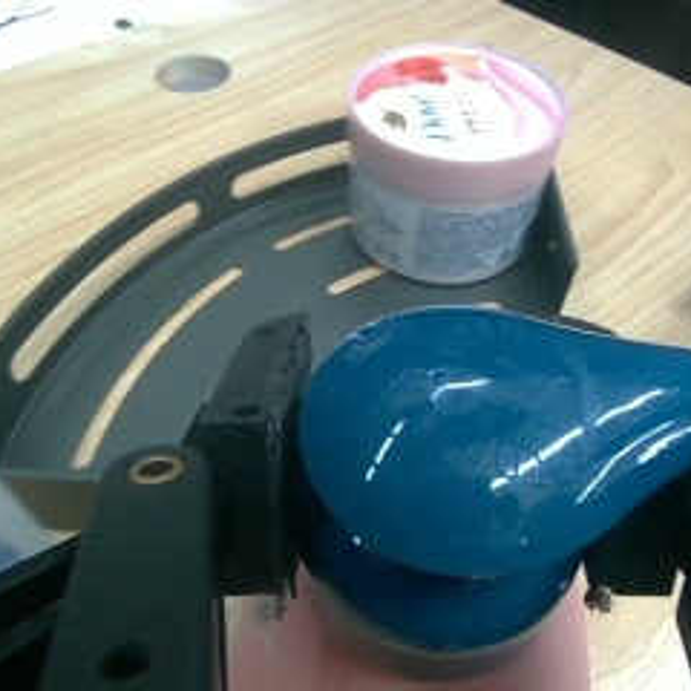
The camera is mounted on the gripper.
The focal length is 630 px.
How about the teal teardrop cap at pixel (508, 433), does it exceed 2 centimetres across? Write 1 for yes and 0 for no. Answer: 1
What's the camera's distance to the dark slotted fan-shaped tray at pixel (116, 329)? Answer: approximately 27.4 centimetres
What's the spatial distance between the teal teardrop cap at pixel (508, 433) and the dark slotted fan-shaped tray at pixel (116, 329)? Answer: approximately 23.8 centimetres
